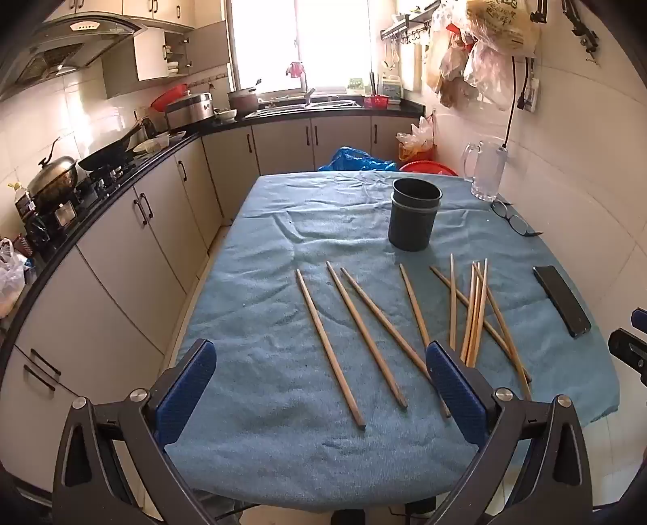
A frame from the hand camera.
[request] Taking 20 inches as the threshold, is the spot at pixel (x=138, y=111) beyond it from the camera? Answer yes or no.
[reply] yes
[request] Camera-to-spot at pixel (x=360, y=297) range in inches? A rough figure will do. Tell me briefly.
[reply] Around 13 inches.
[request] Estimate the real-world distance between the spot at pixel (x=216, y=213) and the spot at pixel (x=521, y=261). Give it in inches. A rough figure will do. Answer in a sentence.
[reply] That's roughly 70 inches.
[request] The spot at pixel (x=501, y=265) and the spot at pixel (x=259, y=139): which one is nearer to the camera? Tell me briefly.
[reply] The spot at pixel (x=501, y=265).
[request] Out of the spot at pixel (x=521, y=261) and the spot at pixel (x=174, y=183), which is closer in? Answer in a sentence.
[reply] The spot at pixel (x=521, y=261) is closer to the camera.
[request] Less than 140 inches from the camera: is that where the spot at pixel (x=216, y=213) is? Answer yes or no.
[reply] yes
